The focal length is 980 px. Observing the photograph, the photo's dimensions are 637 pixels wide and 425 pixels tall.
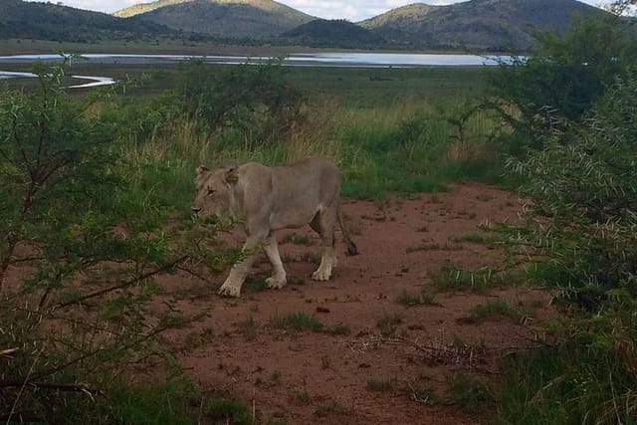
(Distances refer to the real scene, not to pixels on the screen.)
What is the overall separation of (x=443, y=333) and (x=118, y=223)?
9.35 feet

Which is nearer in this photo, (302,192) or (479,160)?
(302,192)

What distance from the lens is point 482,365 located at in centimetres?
688

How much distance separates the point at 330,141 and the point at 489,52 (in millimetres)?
9239

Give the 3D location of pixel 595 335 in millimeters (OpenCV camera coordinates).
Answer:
(1484, 661, 5254)

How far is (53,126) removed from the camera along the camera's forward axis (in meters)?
6.07

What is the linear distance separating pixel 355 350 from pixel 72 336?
233 cm

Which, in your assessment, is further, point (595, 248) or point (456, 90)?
point (456, 90)

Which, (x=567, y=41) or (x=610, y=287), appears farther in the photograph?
(x=567, y=41)

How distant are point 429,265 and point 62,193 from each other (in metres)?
5.28

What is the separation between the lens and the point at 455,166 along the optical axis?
56.3 ft

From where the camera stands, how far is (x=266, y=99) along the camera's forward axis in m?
17.9

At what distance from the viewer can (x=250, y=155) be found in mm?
15594

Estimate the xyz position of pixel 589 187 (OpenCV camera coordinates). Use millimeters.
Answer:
(1699, -156, 6148)

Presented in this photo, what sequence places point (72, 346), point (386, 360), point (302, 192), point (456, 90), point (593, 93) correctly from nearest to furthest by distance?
point (72, 346)
point (386, 360)
point (302, 192)
point (593, 93)
point (456, 90)

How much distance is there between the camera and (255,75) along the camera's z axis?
17781 millimetres

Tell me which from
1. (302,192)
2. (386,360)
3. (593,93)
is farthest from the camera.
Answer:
(593,93)

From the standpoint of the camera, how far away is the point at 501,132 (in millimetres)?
17688

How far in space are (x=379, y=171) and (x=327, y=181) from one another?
241 inches

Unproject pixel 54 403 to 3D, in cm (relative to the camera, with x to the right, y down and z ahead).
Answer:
(-142, 102, 526)

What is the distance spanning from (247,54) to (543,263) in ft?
221

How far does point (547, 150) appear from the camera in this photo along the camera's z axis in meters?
6.88

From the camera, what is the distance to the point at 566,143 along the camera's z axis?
7777mm
